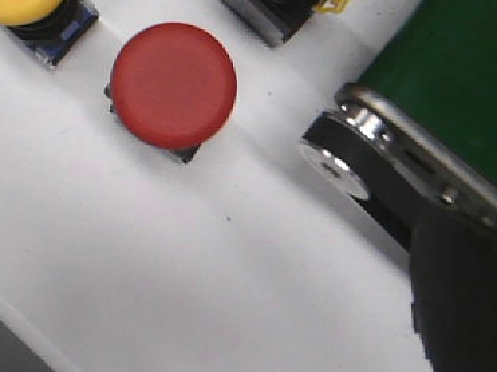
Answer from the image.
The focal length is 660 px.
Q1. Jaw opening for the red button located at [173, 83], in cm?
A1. 3.8 centimetres

